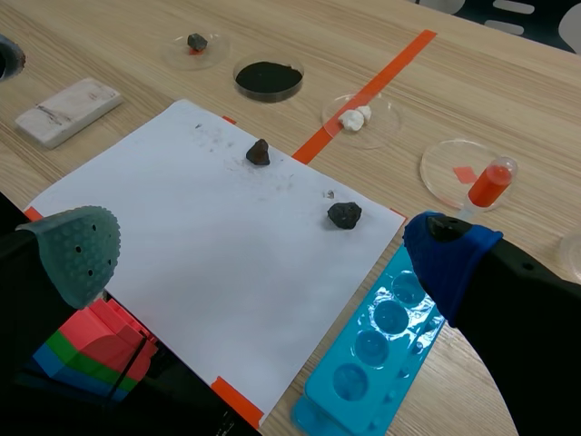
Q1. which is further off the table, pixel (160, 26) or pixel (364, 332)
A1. Pixel (364, 332) is higher.

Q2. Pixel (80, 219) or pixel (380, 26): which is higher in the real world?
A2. Pixel (80, 219) is higher.

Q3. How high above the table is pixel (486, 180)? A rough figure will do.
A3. Its height is 5 centimetres.

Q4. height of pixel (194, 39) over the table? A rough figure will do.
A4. It's 2 centimetres up.

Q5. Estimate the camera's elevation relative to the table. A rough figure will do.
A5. The camera is at 28 centimetres.

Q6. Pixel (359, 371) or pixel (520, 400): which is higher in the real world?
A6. Pixel (520, 400) is higher.

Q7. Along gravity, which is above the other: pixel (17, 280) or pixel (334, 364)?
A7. It's pixel (17, 280).

